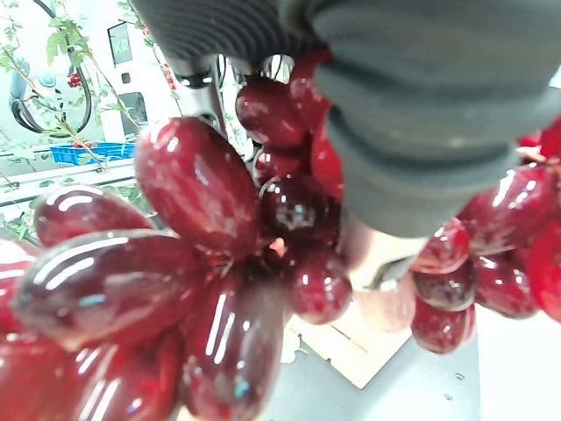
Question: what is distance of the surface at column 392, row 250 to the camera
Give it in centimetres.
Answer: About 7 cm from the camera.

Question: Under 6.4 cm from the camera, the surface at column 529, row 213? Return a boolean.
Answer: false

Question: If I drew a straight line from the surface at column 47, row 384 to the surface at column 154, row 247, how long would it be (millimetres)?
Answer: roughly 37 mm

